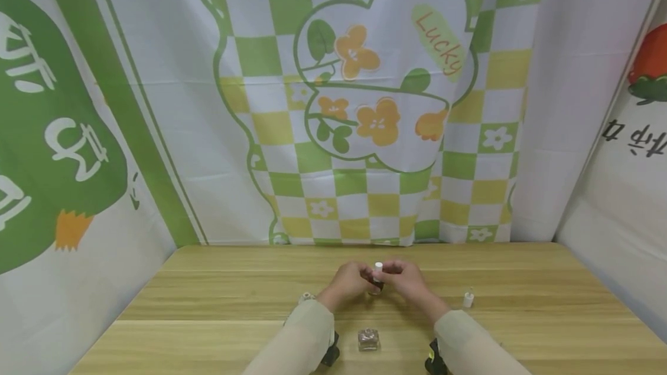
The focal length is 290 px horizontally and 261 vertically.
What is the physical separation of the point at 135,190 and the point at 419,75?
65.4 centimetres

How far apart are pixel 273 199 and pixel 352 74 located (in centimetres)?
35.8

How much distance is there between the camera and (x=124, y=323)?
0.579 metres

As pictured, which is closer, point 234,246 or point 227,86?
point 227,86

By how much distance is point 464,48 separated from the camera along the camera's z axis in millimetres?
484

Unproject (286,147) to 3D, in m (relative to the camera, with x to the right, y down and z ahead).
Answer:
(-0.096, -0.091, 0.606)

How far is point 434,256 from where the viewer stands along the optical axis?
0.691 m

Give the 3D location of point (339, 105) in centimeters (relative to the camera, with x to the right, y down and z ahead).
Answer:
(1.1, -17.3, 55.9)

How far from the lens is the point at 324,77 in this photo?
53.6cm

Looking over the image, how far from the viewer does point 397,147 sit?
57.7 centimetres

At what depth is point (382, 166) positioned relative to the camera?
0.606 m

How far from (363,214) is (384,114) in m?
0.263

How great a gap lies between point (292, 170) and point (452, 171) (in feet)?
1.180

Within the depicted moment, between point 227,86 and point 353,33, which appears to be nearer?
point 353,33

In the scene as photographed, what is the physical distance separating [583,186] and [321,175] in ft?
2.041

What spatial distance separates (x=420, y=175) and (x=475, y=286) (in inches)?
11.43

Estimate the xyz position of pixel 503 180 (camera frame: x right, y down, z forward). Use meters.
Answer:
(0.381, -0.018, 0.628)

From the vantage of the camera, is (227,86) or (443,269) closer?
(227,86)

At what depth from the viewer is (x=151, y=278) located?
0.678 m

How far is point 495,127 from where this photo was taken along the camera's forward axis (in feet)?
1.865

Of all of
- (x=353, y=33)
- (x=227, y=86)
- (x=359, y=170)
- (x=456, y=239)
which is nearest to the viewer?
(x=353, y=33)

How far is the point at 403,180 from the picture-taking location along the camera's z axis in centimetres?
62.3

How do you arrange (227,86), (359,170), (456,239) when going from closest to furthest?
1. (227,86)
2. (359,170)
3. (456,239)
